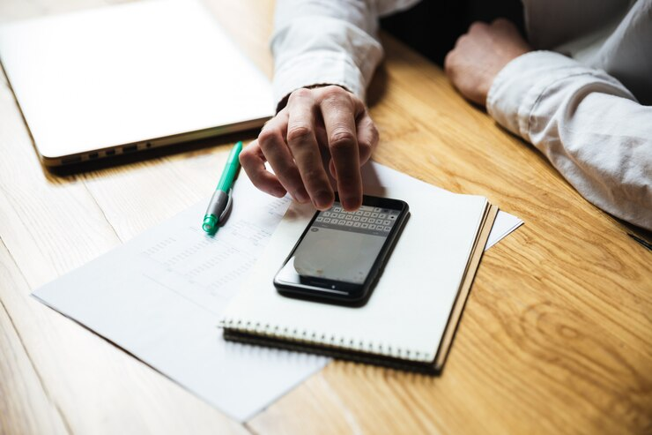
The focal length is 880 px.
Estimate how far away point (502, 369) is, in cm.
64.9
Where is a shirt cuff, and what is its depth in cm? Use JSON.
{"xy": [526, 87], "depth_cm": 86.3}
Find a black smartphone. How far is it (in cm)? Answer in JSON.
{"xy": [343, 251], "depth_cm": 71.2}
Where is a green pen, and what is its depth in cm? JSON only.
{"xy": [222, 193], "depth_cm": 79.3}
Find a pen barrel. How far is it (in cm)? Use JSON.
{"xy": [230, 168], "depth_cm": 82.7}
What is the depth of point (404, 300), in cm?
68.2
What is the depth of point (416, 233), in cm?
74.3
